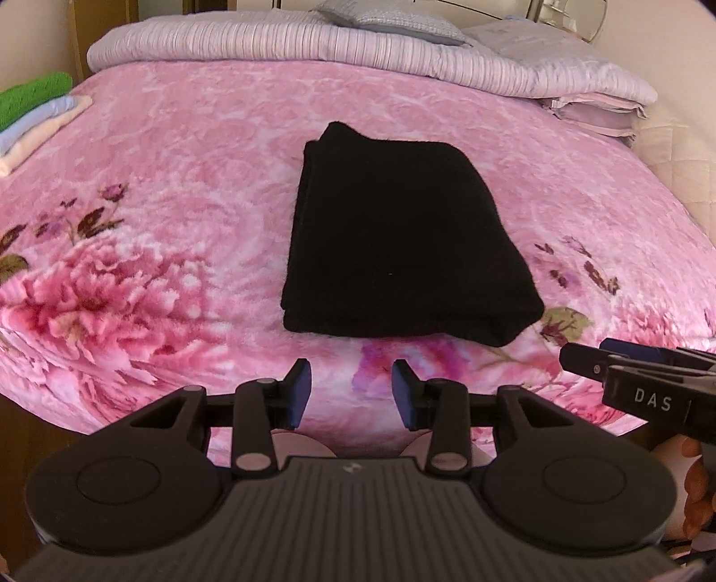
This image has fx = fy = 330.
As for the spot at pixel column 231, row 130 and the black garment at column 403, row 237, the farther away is the spot at pixel column 231, row 130.
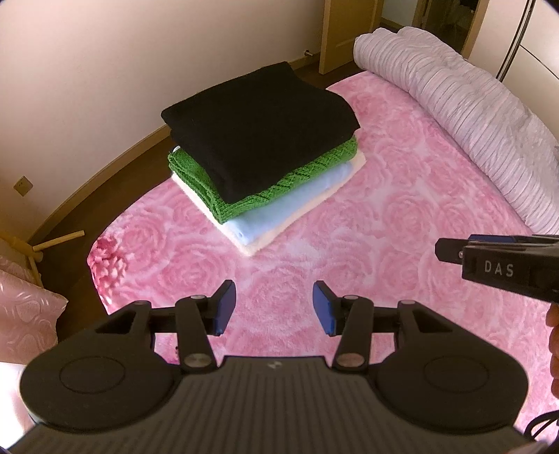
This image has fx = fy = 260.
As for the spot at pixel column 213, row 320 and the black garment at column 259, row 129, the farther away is the black garment at column 259, row 129.
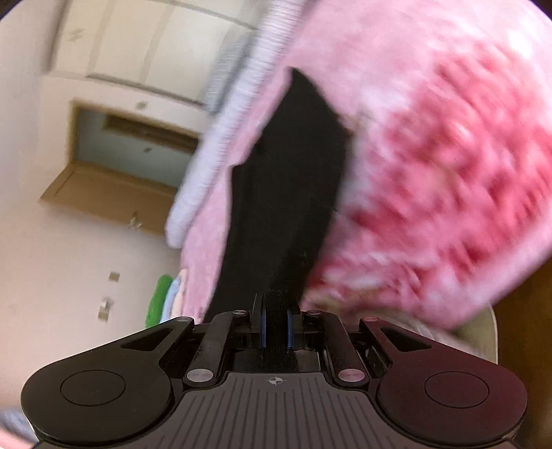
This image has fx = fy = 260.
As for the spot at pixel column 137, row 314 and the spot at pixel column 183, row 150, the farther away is the spot at pixel column 183, row 150.
